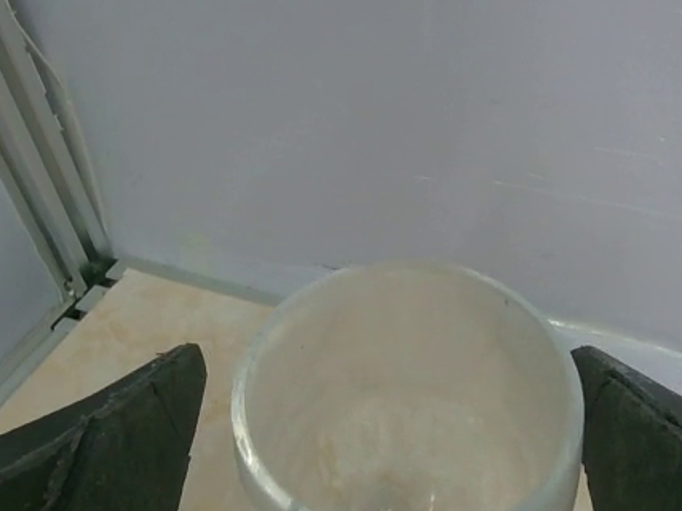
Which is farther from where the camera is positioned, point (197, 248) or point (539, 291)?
point (197, 248)

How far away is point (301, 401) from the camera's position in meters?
0.116

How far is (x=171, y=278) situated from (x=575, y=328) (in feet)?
0.796

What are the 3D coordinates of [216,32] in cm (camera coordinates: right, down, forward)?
(-5.8, -10.5, 30.3)

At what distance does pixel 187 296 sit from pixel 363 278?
0.894ft

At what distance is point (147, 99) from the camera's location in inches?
13.72

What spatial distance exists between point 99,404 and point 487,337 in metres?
0.069

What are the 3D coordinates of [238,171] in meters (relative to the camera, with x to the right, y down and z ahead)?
(-0.057, -0.047, 0.357)

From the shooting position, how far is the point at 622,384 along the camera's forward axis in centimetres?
11.2

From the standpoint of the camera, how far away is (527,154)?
0.278 m

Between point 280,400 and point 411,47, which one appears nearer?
point 280,400

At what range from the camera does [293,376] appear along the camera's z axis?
0.371ft

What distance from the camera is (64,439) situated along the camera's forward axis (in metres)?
0.093

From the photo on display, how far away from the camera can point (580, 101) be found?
0.831ft

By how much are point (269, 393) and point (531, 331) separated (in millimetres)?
47

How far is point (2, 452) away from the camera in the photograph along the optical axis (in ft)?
0.289

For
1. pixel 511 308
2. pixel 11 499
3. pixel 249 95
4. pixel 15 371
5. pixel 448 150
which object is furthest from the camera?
pixel 15 371

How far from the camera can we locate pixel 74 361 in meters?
0.341

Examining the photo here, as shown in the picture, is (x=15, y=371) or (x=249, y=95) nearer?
(x=249, y=95)

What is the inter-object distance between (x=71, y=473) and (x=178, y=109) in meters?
0.281

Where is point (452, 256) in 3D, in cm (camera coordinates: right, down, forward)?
(6.1, 0.1, 33.4)

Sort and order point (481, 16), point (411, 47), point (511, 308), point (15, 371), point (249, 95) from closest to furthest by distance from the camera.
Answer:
point (511, 308)
point (481, 16)
point (411, 47)
point (249, 95)
point (15, 371)

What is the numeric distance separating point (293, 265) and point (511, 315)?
0.918 feet
